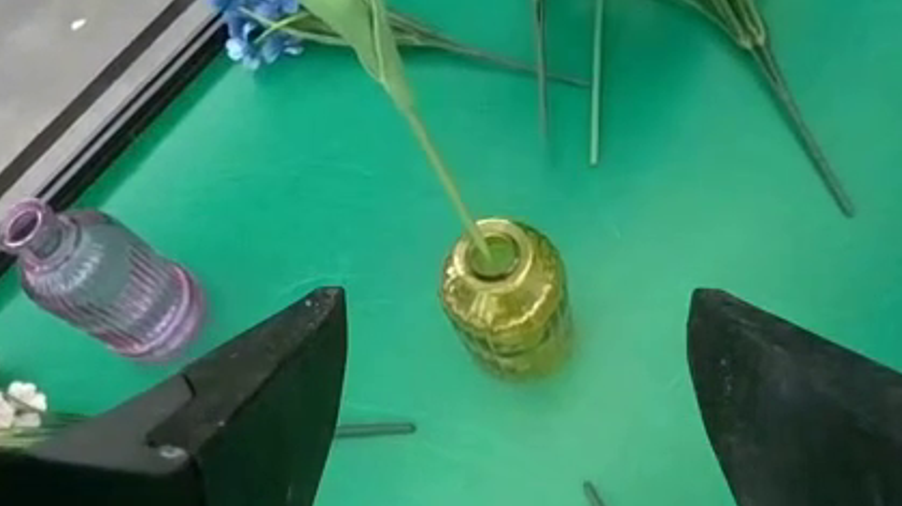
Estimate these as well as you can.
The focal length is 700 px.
<question>What is the distance that the fingertips are from the yellow vase located at (x=506, y=300)?</question>
<answer>About 20.3 cm.</answer>
